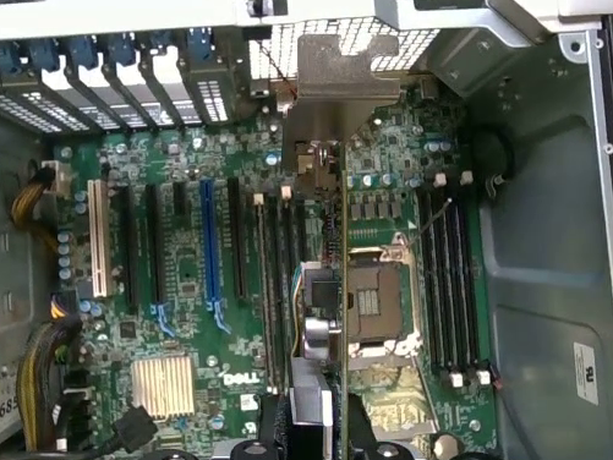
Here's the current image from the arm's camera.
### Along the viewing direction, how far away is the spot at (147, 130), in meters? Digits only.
0.362

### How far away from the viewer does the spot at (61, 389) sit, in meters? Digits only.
0.345

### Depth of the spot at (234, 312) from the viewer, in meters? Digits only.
0.360

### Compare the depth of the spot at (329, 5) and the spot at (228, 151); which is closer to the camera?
spot at (329, 5)

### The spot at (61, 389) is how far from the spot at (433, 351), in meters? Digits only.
0.280

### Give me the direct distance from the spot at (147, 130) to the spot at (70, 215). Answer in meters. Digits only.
0.088

